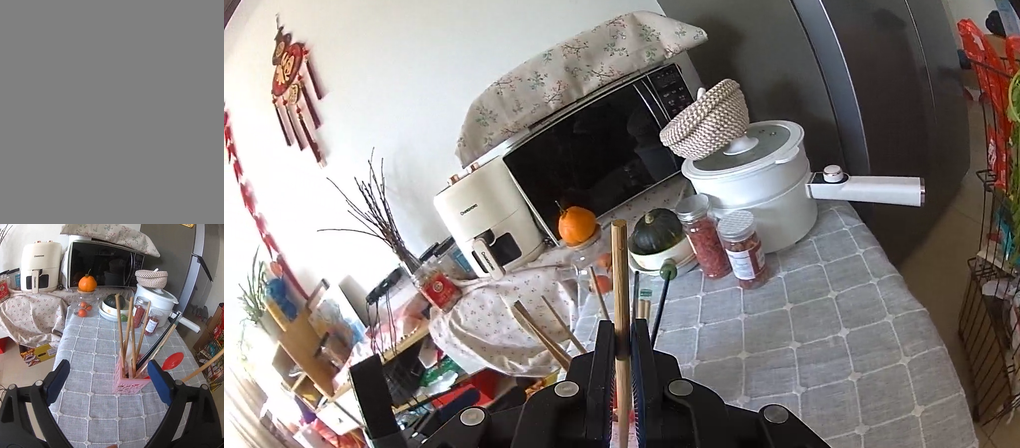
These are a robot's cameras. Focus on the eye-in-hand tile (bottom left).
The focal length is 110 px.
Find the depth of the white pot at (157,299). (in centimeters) It's roughly 42 centimeters from the lens.
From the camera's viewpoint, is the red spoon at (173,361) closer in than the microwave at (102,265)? Yes
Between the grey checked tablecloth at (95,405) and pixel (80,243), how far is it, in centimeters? I'd say 60 centimeters.
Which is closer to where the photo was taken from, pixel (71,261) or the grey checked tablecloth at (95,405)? The grey checked tablecloth at (95,405) sits closer.
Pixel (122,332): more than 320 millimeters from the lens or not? Yes
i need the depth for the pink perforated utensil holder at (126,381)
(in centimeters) 20 centimeters or so.
